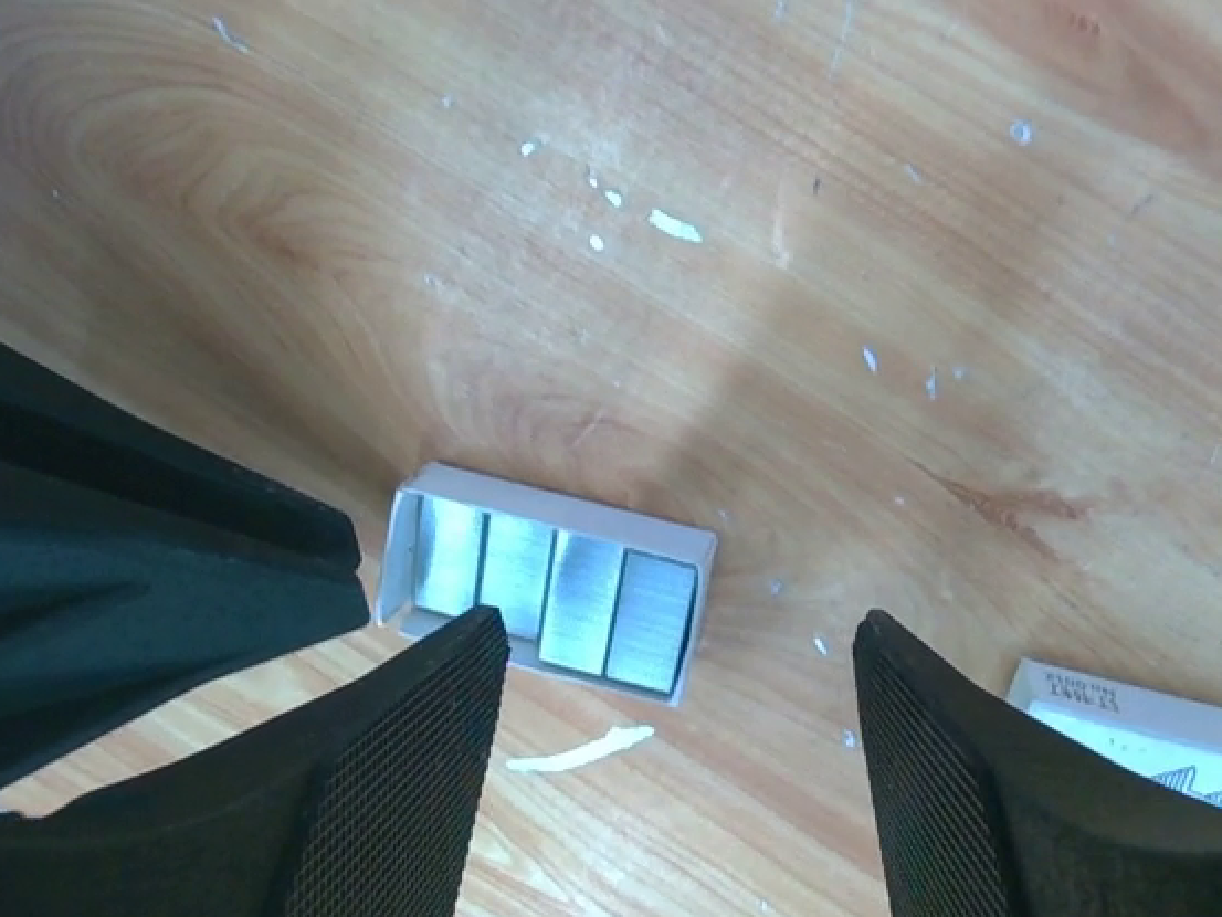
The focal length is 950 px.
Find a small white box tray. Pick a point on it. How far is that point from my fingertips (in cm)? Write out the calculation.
Where the fingertips would meet: at (675, 628), depth ≈ 14.9 cm
Small white box tray: at (697, 555), depth ≈ 16.6 cm
Ahead = object depth - fingertip depth = 16.6 - 14.9 = 1.7 cm
Right of the fingertips ≈ 0.3 cm
Down from the fingertips ≈ -1.0 cm
Distance = √(ahead² + right² + down²) = √(1.7² + 0.3² + (-1.0)²) = 2.0 cm
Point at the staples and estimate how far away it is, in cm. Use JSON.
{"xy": [549, 580], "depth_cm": 17.0}
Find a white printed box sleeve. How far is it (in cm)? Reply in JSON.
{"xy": [1178, 741], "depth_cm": 15.6}
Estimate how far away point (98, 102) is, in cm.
16.1
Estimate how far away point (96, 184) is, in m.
0.167
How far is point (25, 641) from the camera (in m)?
0.132
